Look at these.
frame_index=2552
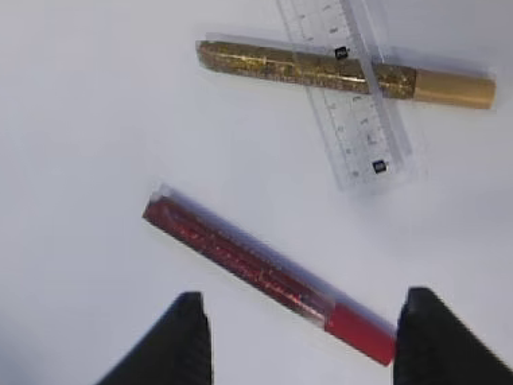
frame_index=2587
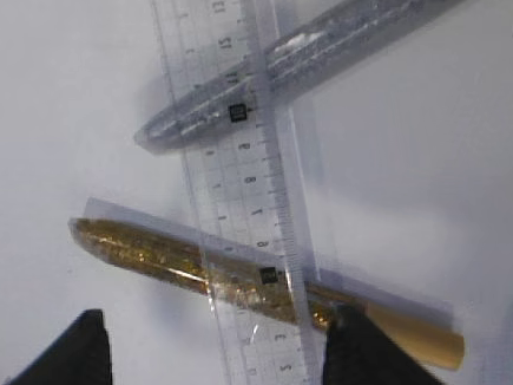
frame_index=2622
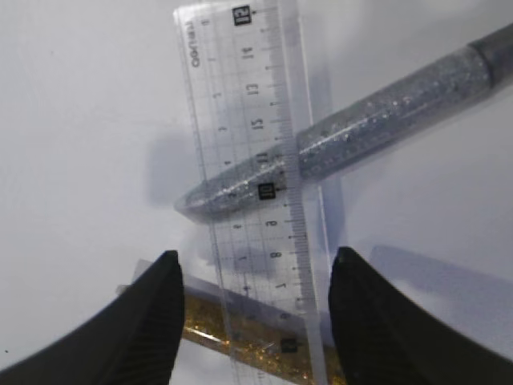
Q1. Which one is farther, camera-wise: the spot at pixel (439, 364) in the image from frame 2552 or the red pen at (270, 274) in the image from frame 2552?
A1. The red pen at (270, 274) in the image from frame 2552 is deeper.

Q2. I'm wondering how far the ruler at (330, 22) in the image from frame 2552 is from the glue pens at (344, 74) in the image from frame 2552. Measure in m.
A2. The distance is about 0.027 m.

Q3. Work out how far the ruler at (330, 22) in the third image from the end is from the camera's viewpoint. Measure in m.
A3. Approximately 0.288 m.

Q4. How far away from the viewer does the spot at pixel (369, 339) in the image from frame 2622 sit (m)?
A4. 0.086 m from the camera.

